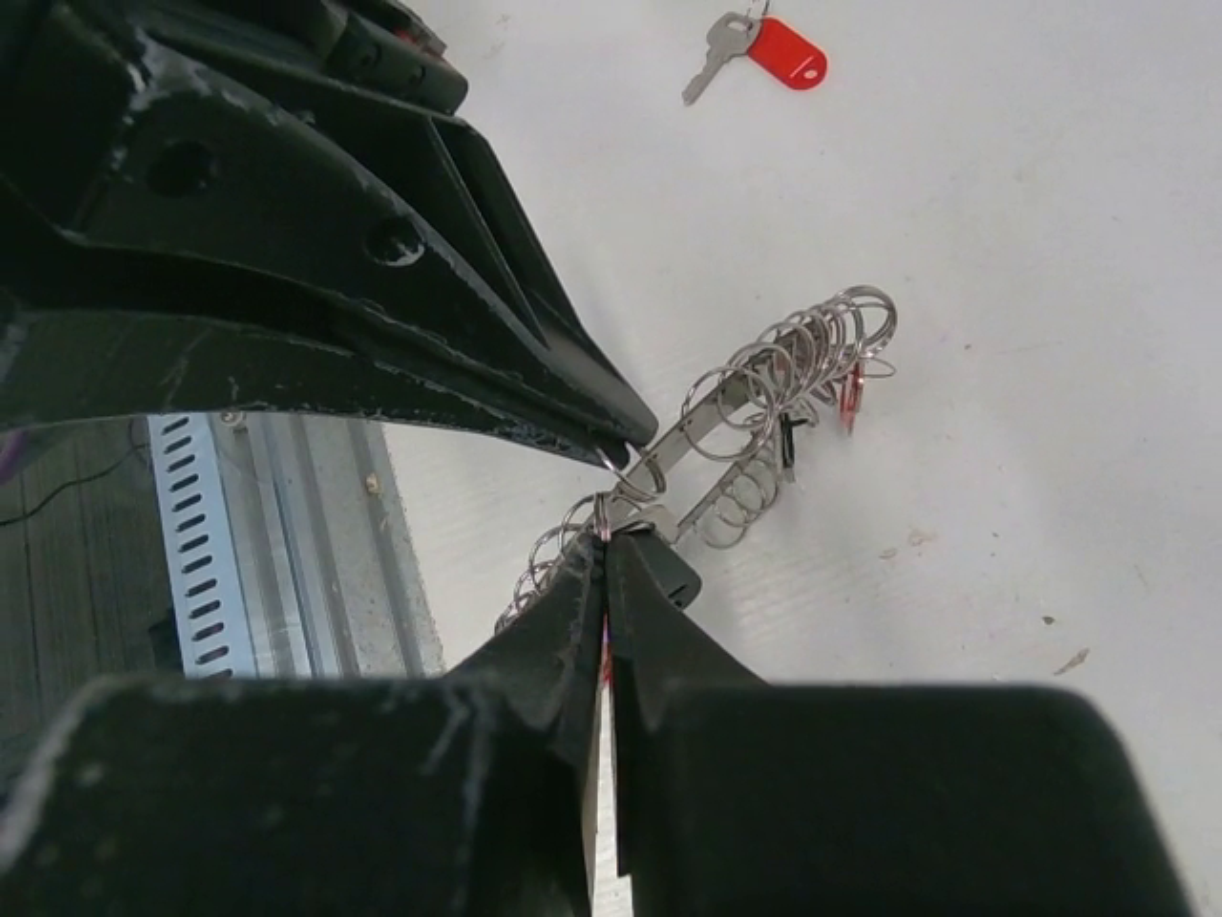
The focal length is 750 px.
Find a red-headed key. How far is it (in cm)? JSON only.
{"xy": [783, 52], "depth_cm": 35.2}
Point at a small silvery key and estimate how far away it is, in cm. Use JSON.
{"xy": [732, 37], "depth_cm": 36.1}
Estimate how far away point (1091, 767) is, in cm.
3.2
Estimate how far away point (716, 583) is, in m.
0.302
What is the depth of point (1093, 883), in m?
0.029
